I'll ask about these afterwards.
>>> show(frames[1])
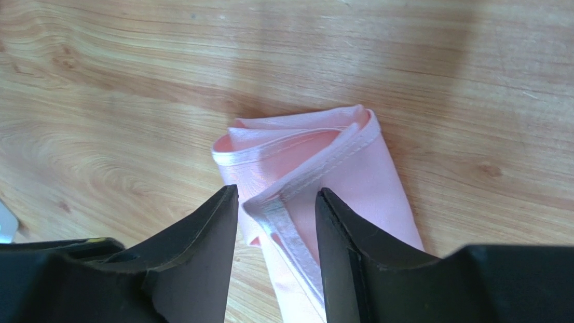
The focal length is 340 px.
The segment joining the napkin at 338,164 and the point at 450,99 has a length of 0.05 m.
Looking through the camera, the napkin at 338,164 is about 0.15 m away.
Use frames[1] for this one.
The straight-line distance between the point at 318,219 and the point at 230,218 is 0.04 m.
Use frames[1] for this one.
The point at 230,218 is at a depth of 0.13 m.
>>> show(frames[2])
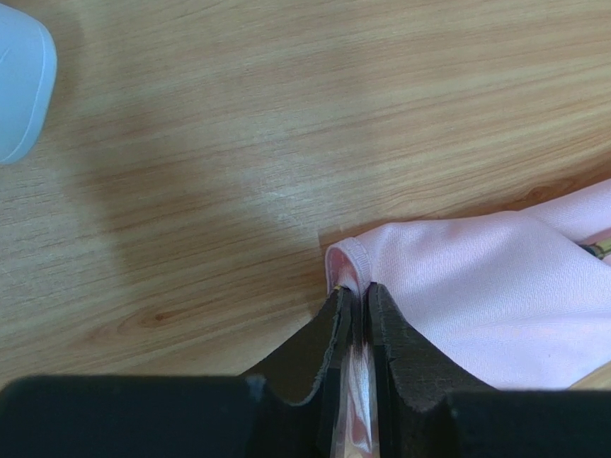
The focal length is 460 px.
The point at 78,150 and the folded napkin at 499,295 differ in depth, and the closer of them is the point at 78,150.
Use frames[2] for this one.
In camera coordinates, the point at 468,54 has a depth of 0.15 m.
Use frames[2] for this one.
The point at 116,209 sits 0.13 m from the camera.
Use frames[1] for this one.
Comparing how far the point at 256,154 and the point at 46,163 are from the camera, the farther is the point at 46,163.
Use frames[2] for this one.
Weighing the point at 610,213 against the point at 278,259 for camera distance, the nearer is the point at 278,259.
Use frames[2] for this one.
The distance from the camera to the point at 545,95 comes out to 0.17 m.
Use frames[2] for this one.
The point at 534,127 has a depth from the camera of 0.17 m.
